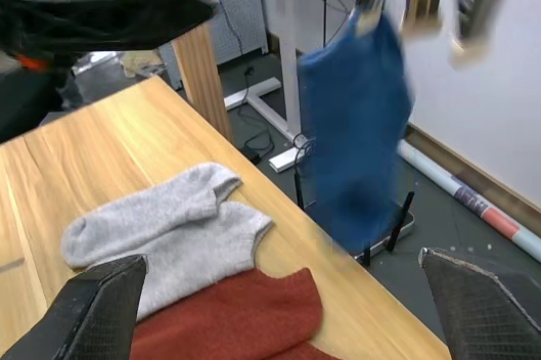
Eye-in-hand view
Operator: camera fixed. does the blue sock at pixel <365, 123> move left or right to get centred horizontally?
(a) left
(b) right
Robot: a
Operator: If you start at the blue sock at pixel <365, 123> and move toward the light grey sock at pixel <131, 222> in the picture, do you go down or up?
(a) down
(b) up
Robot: a
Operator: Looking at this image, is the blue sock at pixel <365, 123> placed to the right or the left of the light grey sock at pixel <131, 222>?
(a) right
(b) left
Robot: a
